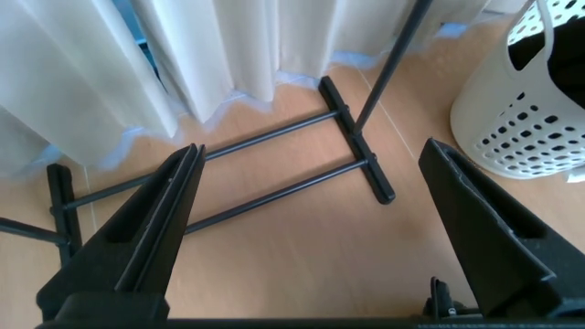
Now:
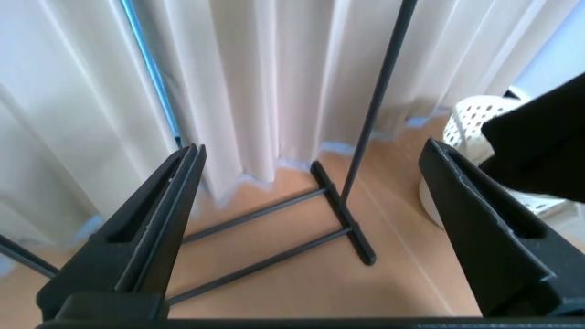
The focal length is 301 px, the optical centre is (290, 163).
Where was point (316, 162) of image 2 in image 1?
[326, 78]
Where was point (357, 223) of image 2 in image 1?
[374, 155]
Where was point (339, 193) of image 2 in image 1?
[354, 119]
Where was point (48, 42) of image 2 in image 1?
out of view
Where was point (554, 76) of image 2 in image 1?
out of view
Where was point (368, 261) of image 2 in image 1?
[385, 200]
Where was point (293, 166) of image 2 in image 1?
[298, 82]
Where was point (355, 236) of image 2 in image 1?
[371, 170]
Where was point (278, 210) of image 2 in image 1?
[278, 137]
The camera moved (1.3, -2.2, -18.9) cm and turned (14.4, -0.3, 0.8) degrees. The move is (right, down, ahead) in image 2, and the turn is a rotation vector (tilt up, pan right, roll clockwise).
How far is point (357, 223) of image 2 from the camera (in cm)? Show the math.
Match in image 1: (374, 155)
Lens distortion: small
Without the rotation = (374, 155) rotated by (-14.4, 0.3, -0.8) degrees = (378, 231)
Parallax in x = 378 - 357 = 21 px
Pixels from centre = 378 - 290 = 88 px
Depth = (focal length * move right - pixels from centre * move ahead) / parallax = (301 * 1.3 - 88 * (-18.9)) / 21 = (391.3 - (-1663.2)) / 21 = 2054.5 / 21 = 97.8 cm
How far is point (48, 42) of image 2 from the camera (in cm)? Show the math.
Match in image 1: out of view, so can't triangulate
Estimated depth: about 52.1 cm
